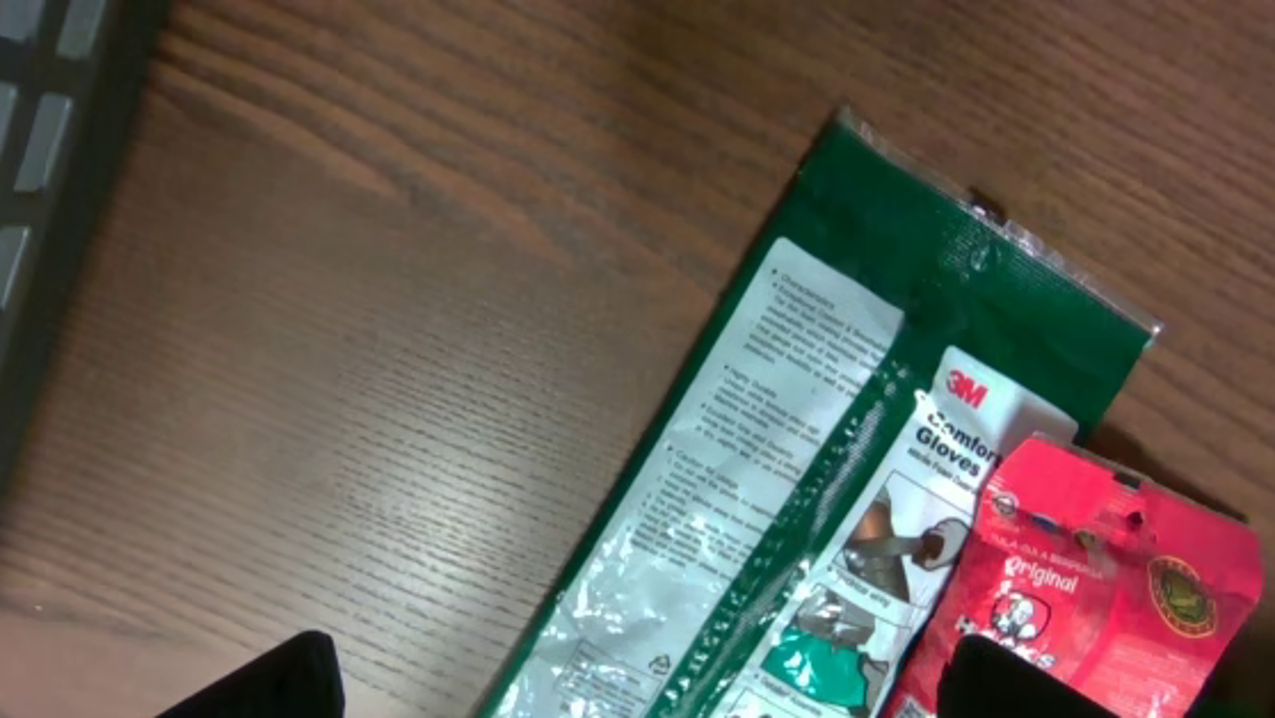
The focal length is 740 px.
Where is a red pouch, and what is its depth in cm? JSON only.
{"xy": [1104, 581], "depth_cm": 25.0}
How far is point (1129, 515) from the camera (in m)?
0.258
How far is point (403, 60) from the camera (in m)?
0.238
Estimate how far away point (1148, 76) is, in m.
0.247
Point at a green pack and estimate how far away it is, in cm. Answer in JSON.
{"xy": [908, 344], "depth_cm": 25.4}
